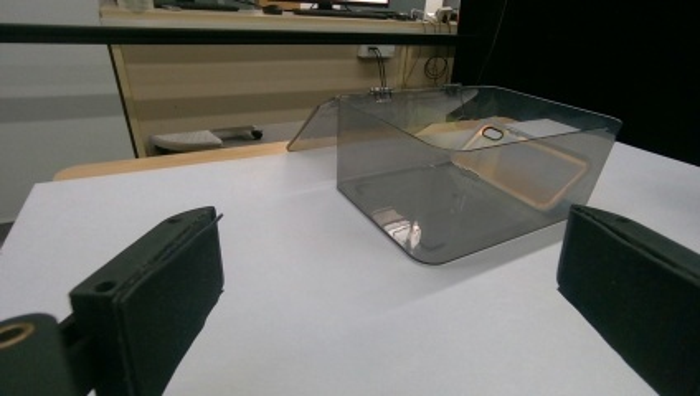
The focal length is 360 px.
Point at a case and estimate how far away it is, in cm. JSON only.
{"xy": [529, 162], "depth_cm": 27.7}
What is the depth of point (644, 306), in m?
0.069
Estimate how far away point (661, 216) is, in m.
0.377
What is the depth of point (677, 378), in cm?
6.4
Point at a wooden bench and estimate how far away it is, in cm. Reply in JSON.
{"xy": [248, 75], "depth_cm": 138.8}
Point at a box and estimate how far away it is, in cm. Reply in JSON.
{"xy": [461, 187], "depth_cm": 25.2}
